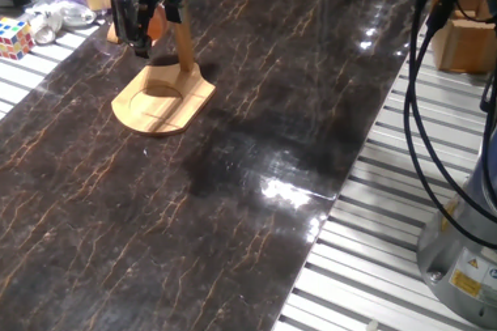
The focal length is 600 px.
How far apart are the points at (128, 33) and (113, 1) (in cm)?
4.2
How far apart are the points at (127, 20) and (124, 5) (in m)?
0.019
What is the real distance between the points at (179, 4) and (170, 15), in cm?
2.7
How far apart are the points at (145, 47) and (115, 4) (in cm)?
7.9
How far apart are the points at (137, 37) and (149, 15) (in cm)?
3.3
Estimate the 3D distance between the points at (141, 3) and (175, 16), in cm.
9.8
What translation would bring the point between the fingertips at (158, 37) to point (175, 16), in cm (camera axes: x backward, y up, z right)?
-1.8, 3.3, 2.2
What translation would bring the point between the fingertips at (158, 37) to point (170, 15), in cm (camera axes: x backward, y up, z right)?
-2.1, 3.6, 1.4
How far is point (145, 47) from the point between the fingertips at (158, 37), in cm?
5.0
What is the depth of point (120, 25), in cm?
75.7
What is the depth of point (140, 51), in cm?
79.1
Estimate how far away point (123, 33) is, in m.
0.755
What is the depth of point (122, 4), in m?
0.723
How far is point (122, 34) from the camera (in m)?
0.756
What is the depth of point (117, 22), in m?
0.748
